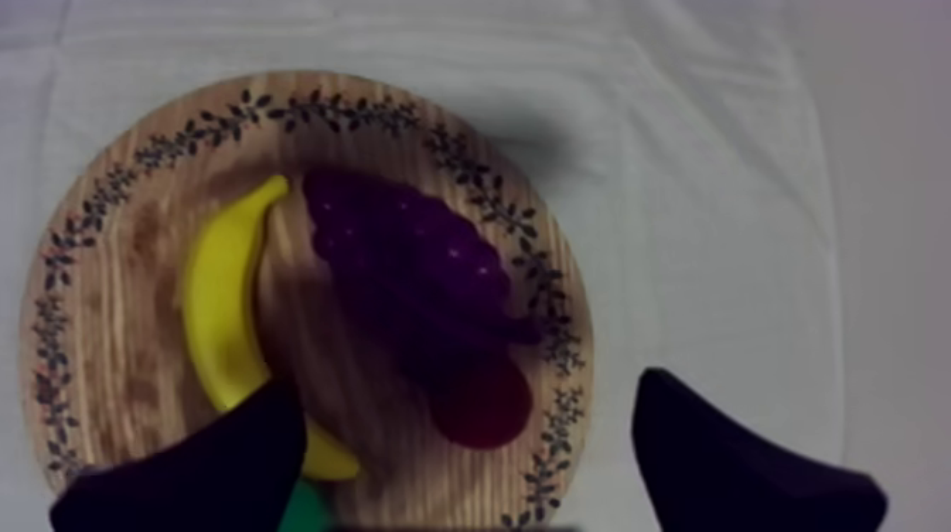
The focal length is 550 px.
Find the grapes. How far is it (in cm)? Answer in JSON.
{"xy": [402, 270], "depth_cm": 22.8}
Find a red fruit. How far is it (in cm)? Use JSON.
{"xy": [481, 398], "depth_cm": 24.7}
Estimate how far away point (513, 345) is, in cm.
27.5
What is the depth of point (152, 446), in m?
0.227
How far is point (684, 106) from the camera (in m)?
0.319
